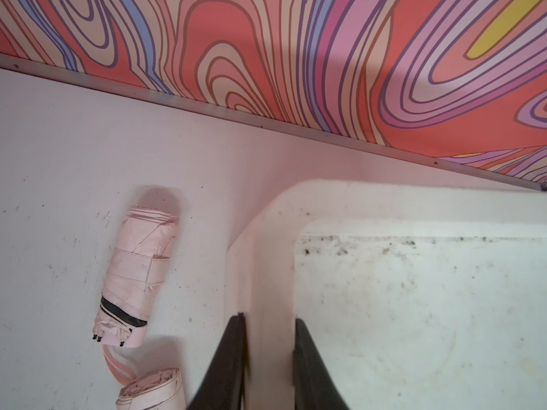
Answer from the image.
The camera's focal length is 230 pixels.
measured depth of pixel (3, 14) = 279mm
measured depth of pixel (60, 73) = 346mm
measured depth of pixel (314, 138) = 430mm
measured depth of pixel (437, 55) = 292mm
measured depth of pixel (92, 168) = 317mm
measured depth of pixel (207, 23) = 273mm
